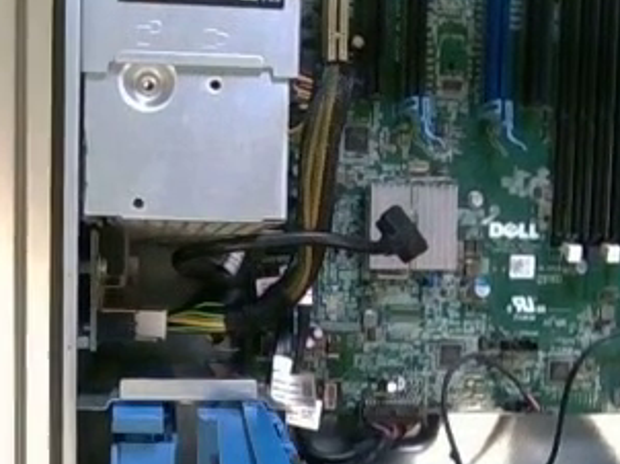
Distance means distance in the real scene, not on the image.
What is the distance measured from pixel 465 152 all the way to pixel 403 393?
12.5 cm

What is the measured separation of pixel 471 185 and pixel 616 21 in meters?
0.110

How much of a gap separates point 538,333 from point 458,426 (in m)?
0.063

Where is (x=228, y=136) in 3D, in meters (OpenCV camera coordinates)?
(-0.025, -0.029, 0.253)

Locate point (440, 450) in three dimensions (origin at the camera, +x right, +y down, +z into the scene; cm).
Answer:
(6.9, 11.6, 42.9)

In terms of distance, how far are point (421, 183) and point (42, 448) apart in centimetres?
23.2

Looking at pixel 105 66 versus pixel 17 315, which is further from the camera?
pixel 17 315

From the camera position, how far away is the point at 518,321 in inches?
16.91

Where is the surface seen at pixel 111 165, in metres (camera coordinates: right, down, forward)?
(-0.060, -0.020, 0.245)

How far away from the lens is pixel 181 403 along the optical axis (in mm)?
257

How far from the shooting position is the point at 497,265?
0.429 meters

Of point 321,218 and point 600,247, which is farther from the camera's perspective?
point 600,247

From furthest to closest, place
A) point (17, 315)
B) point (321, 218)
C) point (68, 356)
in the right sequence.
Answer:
point (17, 315)
point (321, 218)
point (68, 356)

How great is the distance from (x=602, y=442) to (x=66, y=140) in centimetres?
34.3

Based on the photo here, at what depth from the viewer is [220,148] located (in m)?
0.252

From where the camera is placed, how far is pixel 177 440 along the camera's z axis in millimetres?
256

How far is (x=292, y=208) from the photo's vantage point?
36.5 centimetres

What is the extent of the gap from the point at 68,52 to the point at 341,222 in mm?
198

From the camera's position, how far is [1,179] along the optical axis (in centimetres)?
39.8

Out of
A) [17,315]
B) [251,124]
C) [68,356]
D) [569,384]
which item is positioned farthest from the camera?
[569,384]

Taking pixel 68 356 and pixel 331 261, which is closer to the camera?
pixel 68 356

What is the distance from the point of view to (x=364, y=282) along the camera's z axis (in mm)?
413

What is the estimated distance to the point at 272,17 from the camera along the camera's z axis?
10.09 inches
